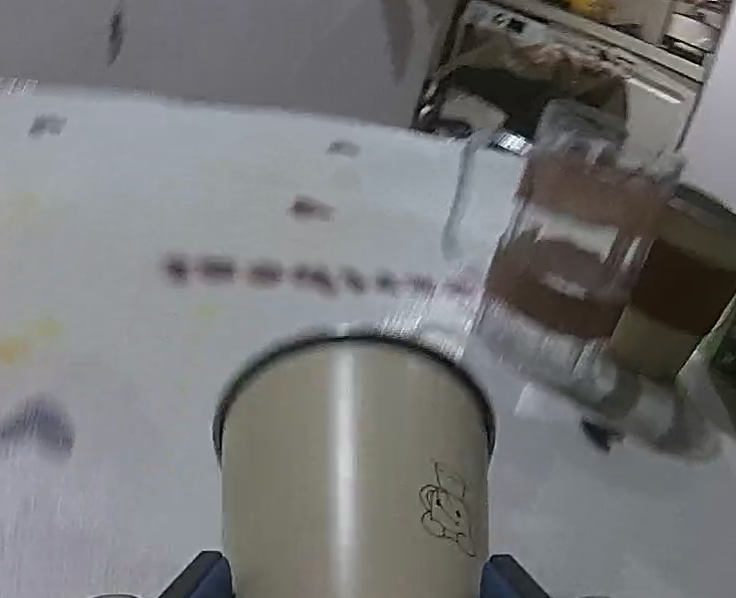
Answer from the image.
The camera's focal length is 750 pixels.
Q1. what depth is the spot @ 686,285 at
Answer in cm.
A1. 38.4 cm.

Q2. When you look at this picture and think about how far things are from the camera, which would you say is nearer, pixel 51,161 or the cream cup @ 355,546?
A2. The cream cup @ 355,546.

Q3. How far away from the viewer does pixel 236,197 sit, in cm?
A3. 49.0 cm.

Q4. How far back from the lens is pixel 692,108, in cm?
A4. 207.8 cm.

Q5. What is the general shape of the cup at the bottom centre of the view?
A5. Roughly cylindrical

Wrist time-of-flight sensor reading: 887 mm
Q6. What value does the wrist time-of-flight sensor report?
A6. The wrist time-of-flight sensor reports 887 mm.

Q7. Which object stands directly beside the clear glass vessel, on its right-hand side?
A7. A cup with a brown band

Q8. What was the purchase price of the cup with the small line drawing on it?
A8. The photo cannot show its price.

